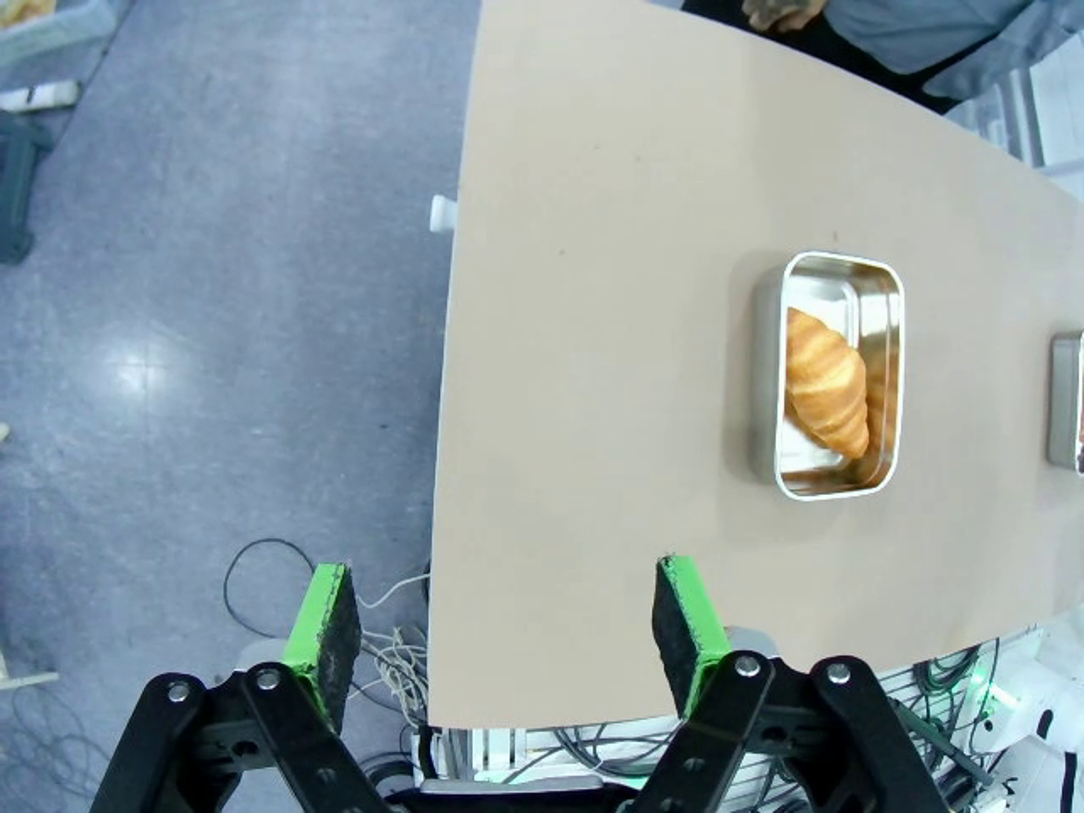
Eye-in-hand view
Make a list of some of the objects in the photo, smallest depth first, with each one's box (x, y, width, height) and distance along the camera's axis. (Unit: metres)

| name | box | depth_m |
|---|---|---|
| golden brown croissant | [786, 308, 83, 151] | 0.426 |
| silver metal tray | [754, 251, 150, 250] | 0.476 |

